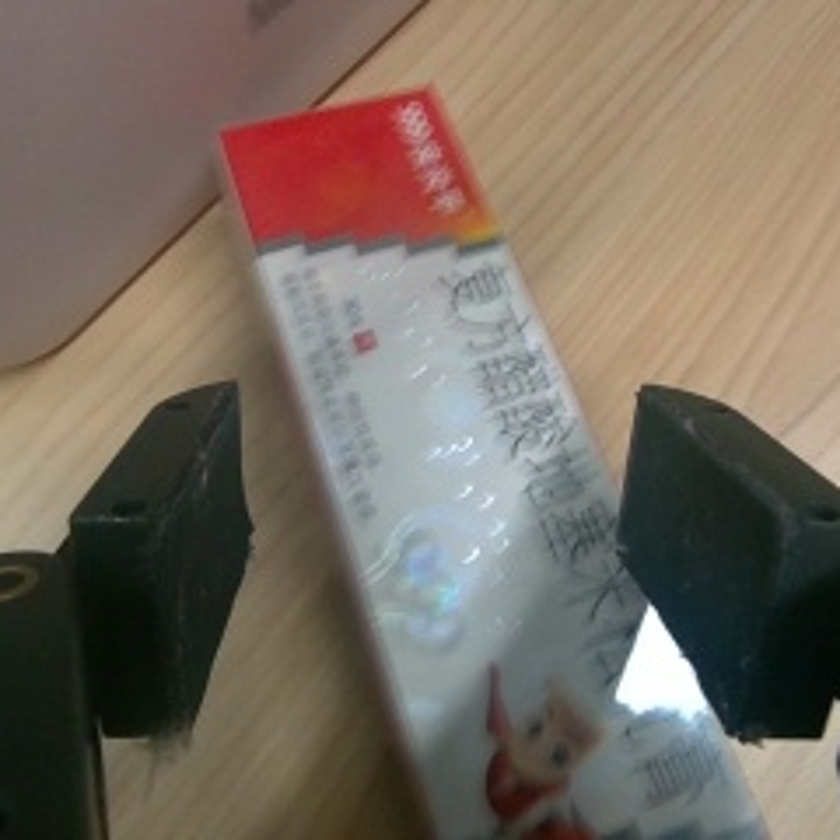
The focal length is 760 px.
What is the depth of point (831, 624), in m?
0.069
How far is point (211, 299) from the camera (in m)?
0.149
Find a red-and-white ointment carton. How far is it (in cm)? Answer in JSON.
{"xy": [565, 743], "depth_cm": 9.9}
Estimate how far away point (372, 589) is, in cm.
10.6
